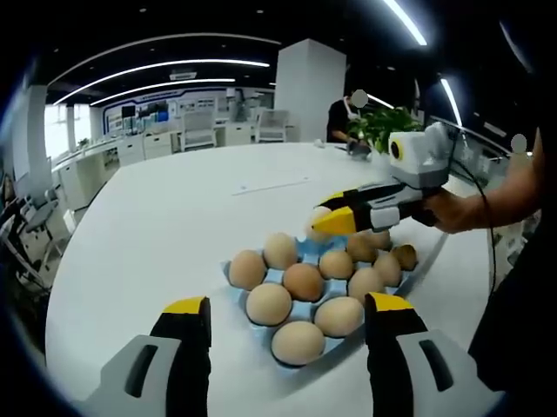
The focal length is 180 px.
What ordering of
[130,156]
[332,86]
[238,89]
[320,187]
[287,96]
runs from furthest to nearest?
[238,89], [287,96], [332,86], [130,156], [320,187]

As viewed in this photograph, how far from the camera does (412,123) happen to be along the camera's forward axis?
24.80 inches

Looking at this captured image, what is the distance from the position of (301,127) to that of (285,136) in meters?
0.46

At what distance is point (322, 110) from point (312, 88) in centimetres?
48.0

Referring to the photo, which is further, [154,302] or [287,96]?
[287,96]

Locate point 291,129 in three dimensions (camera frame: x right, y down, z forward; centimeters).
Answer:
(12.8, -143.0, 297.0)

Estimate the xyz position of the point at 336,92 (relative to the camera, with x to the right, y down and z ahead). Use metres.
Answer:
(1.014, -2.337, 2.971)

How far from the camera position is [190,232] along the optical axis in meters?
0.29

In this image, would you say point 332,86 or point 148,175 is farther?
point 332,86

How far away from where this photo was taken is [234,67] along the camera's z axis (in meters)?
4.52

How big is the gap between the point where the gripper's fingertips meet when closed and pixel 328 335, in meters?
0.07

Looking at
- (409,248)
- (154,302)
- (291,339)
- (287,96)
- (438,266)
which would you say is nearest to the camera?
(291,339)

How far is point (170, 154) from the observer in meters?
2.02

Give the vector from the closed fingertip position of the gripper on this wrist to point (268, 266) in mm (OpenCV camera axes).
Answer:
(-16, 12, 80)

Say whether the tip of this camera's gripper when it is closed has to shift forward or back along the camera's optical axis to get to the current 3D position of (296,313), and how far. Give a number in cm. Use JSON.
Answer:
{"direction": "forward", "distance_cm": 2.7}

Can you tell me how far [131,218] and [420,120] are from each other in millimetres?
2438

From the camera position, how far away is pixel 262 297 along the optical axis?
0.15m

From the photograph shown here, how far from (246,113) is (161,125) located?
1.60 meters

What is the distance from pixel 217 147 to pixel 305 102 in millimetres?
1699

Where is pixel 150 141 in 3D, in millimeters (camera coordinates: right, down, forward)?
(-1708, -903, 1779)

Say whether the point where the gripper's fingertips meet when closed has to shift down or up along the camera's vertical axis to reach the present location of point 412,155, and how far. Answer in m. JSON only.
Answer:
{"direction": "up", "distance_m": 0.113}

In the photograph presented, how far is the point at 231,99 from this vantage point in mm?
5759

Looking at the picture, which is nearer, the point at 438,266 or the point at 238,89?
the point at 438,266

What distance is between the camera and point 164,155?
1969 millimetres

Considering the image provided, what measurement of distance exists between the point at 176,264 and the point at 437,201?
1.180 feet

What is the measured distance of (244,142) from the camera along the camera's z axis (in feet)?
8.38

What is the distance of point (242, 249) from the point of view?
274 millimetres
